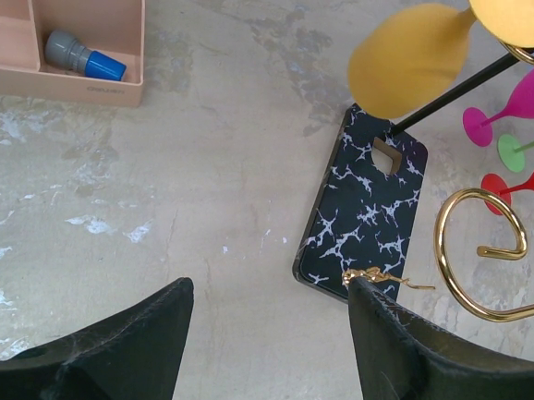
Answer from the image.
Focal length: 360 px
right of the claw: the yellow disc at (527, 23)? yes
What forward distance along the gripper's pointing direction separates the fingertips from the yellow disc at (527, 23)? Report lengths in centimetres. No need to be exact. Around 12 cm to go.
